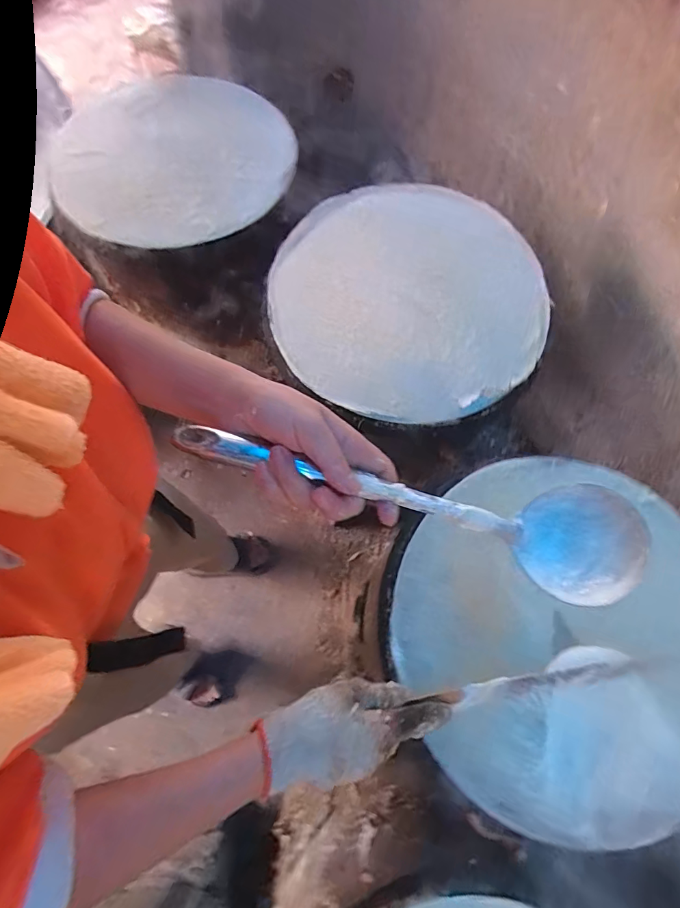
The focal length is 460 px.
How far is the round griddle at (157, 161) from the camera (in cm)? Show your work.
Edge pixels: (47, 161), (297, 161)
Real span ~ 38.8 cm
Apparent span = 297 - 47 = 250 px
Depth = focal length * real span / apparent span = 460 * 38.8 / 250 = 71.4 cm
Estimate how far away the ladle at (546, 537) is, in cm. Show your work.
Edge pixels: (180, 426), (619, 601)
Real span ~ 34.2 cm
Apparent span = sqrt((619 - 180)**2 + (601 - 426)**2) = 473 px
Depth = focal length * real span / apparent span = 460 * 34.2 / 473 = 33.3 cm
